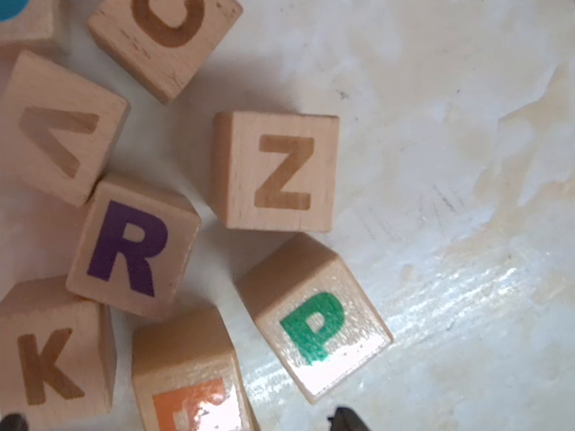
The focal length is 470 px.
distance camera the spot at pixel column 157, row 37
0.112 m

Who's farther from the camera here, the spot at pixel column 311, row 311 or the spot at pixel column 479, row 43?
the spot at pixel column 479, row 43

Camera-to-spot at pixel column 337, row 91 range?
0.159 m

Would the spot at pixel column 116, row 208 be more than 0.07 m from the camera in this shot? (Y/N)
Y

